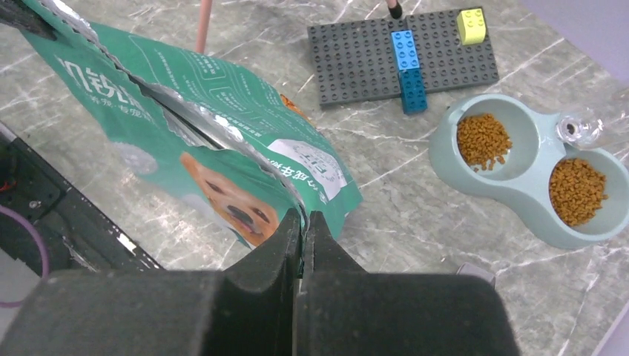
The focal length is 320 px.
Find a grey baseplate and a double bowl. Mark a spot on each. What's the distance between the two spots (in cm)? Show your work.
Grey baseplate: pixel (356, 67), depth ≈ 49.8 cm
Double bowl: pixel (540, 167), depth ≈ 45.5 cm
Difference in the image plane ≈ 30.1 cm
Depth difference = 49.8 − 45.5 = 4.3 cm
Distance = √(difference in the image plane² + depth difference²) = √(30.1² + 4.3²) = 30.4 cm
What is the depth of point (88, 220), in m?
0.473
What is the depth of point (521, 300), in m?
0.483
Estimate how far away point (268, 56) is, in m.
0.515
